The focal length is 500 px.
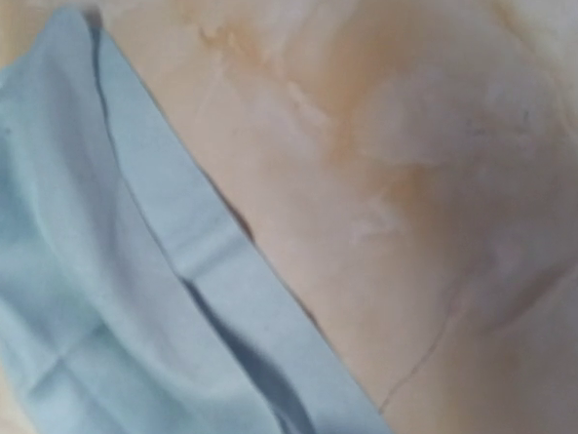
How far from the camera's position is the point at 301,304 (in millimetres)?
107

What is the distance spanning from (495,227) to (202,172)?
69 millimetres

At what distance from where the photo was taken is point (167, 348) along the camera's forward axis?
0.10 metres

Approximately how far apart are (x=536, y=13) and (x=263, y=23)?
0.07 meters

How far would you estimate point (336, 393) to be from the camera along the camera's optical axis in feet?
0.34

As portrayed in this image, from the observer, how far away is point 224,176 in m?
0.11

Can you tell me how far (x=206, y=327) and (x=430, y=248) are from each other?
0.05 metres

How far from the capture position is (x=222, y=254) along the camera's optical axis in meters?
0.11

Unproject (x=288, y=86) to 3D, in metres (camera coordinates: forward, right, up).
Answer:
(0.116, 0.000, 0.031)

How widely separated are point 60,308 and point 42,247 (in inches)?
0.54

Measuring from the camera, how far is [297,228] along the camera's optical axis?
11.0 centimetres

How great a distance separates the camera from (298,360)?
0.10m

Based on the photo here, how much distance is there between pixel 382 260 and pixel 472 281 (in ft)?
0.07

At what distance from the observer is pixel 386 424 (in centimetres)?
10.3

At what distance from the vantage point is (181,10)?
0.12m

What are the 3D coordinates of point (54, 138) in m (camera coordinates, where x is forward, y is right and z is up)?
(0.104, -0.052, 0.017)

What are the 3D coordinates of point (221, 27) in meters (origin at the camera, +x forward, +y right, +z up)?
(0.118, -0.017, 0.047)

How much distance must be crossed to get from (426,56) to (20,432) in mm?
132
